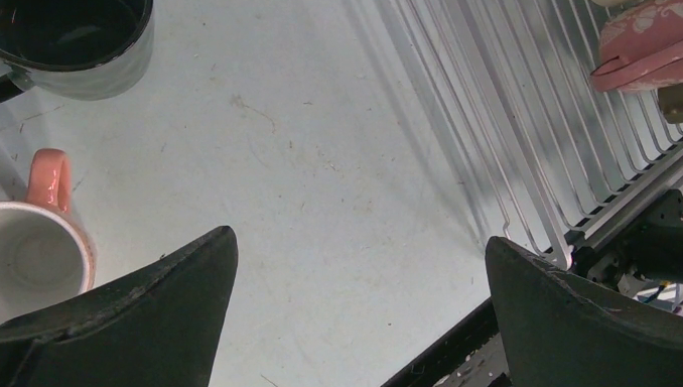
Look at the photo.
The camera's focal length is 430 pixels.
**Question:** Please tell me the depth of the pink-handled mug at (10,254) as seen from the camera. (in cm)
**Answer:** 27.3 cm from the camera.

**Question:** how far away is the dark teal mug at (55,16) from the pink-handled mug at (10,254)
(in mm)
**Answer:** 154 mm or so.

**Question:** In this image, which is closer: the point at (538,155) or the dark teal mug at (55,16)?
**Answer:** The dark teal mug at (55,16), I think.

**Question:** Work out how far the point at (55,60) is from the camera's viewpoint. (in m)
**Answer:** Close to 0.289 m.

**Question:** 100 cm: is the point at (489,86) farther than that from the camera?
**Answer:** No.

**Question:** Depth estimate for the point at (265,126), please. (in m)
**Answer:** Roughly 0.343 m.

